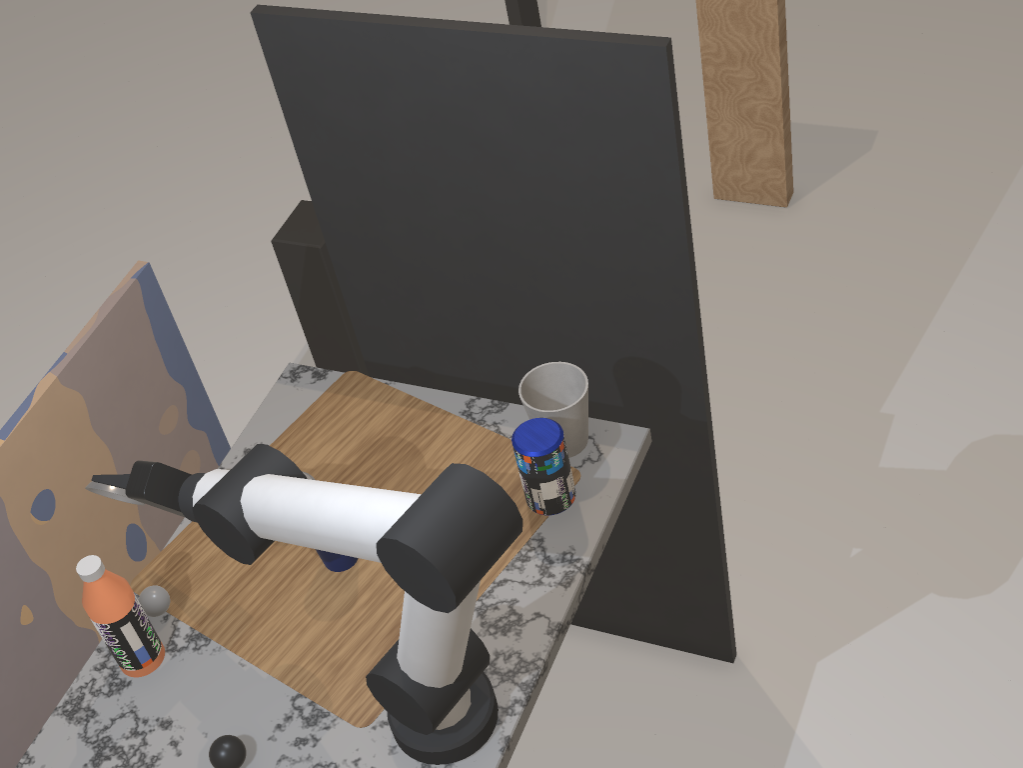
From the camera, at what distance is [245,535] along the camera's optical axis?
169.9 centimetres

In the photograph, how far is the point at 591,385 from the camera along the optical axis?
7.581 ft

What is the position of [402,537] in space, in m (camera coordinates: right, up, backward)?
(-0.100, -0.140, -1.378)

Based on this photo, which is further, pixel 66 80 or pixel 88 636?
pixel 66 80

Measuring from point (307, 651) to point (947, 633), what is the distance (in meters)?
1.311

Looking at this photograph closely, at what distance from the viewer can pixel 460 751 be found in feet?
5.604

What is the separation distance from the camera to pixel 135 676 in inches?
74.15

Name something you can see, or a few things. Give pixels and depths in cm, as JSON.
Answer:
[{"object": "bottle", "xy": [119, 619], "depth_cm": 180.7}, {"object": "can", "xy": [543, 466], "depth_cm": 188.6}]

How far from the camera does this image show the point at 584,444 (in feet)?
6.644

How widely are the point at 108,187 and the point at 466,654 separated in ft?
9.063

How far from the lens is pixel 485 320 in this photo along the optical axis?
229.9 cm

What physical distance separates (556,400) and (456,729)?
50.8 cm

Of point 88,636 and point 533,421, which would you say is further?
point 88,636

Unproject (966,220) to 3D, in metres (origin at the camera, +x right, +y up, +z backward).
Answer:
(1.031, 0.370, -3.432)

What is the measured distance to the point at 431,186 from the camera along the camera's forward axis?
2136 millimetres

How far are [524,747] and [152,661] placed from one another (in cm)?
95.8

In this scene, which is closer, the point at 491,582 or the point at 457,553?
the point at 457,553

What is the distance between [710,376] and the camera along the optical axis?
126.78 inches
